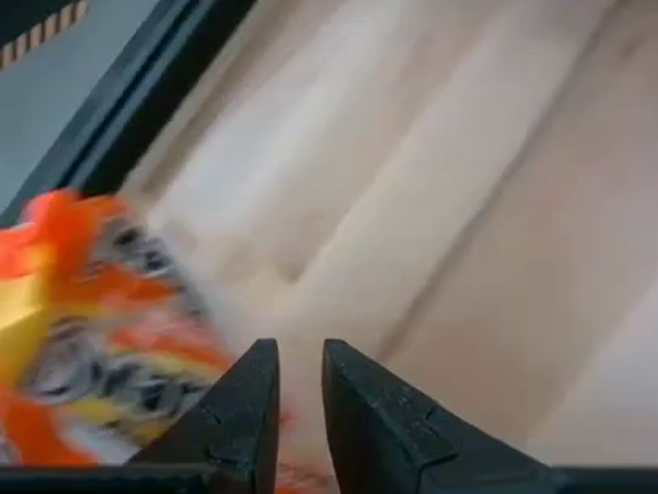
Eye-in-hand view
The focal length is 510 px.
Is the tool tip left of the orange noodle packet at (14, 376)? Return a boolean.

false

From the camera, how far is the orange noodle packet at (14, 376)? (in cm)

9.4

